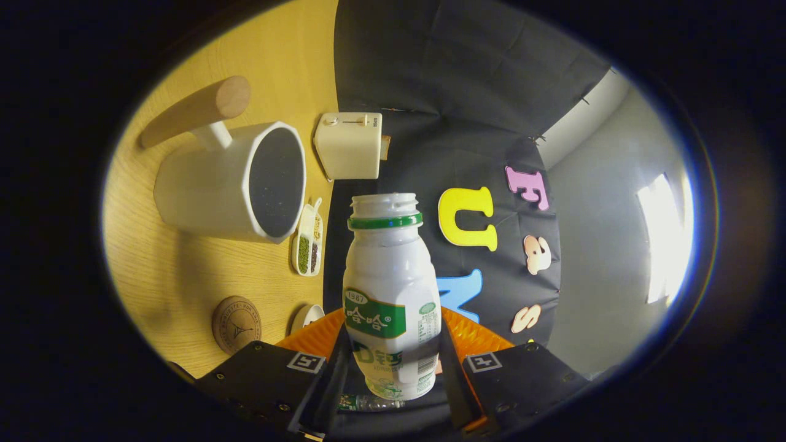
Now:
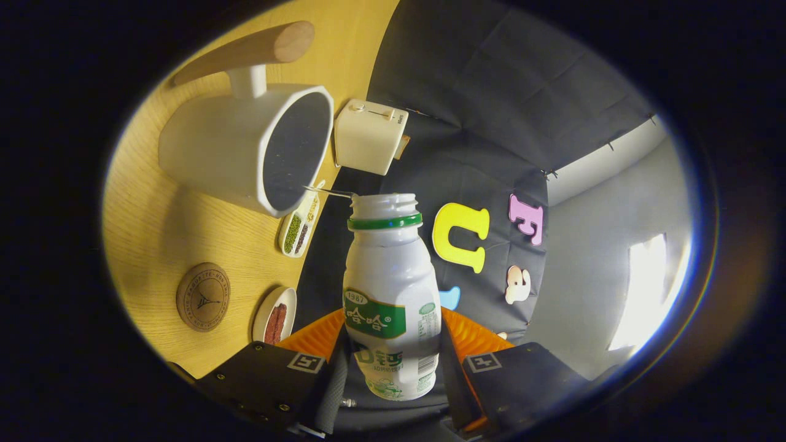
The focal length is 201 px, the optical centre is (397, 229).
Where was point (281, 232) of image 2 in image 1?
[292, 255]
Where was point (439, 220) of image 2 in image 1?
[443, 207]
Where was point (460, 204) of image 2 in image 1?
[459, 187]
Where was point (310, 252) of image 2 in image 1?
[328, 265]
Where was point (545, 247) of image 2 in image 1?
[554, 210]
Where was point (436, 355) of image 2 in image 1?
moved
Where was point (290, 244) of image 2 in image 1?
[304, 264]
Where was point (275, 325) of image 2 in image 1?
hidden
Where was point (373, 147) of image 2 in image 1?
[358, 155]
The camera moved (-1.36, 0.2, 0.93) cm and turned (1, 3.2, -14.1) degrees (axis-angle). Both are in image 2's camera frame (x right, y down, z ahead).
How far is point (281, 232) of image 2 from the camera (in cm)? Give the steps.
Match in image 1: (292, 255)
Lens distortion: too large to triangulate
Depth by eye ≈ 32.9 cm
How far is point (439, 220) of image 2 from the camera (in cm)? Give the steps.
Match in image 1: (443, 207)
Lens distortion: small
Without the rotation = (443, 207) rotated by (-1, -3.2, 14.1) degrees = (435, 221)
Parallax in x = 435 - 439 = -4 px, too small to triangulate
Depth by eye ≈ 84.9 cm
